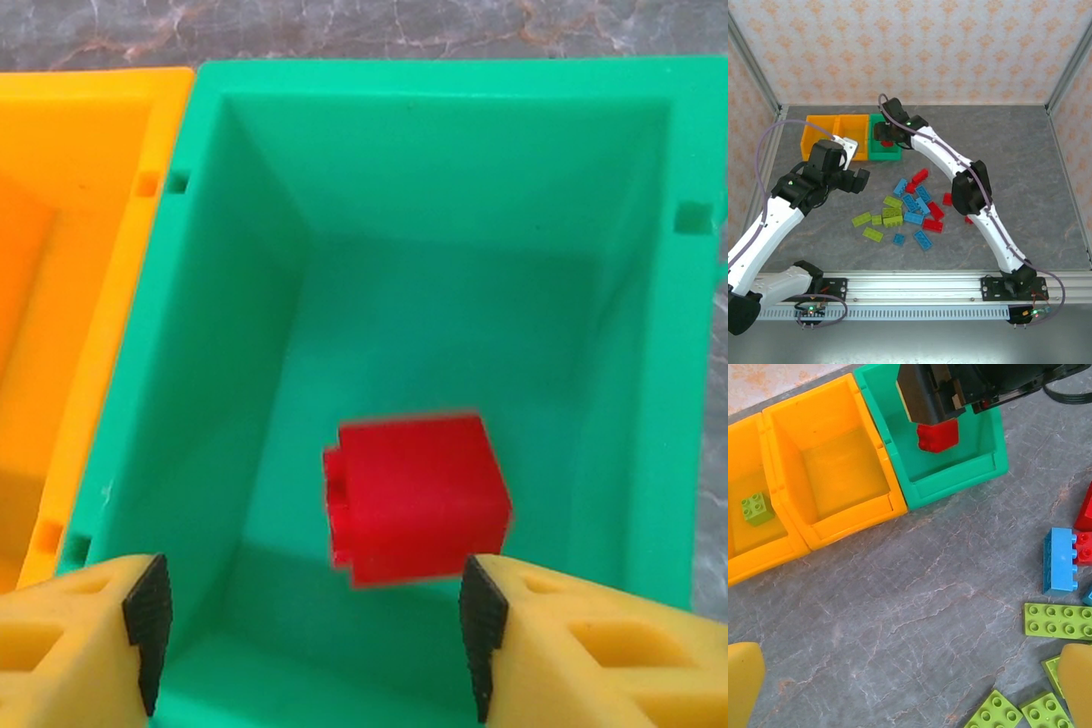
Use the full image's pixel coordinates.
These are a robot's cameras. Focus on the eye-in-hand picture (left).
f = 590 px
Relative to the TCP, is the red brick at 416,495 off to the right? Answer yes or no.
yes

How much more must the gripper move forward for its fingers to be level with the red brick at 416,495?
about 1.8 inches

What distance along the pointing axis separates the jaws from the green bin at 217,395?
about 3.1 inches

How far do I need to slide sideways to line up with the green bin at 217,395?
left 1.1 inches

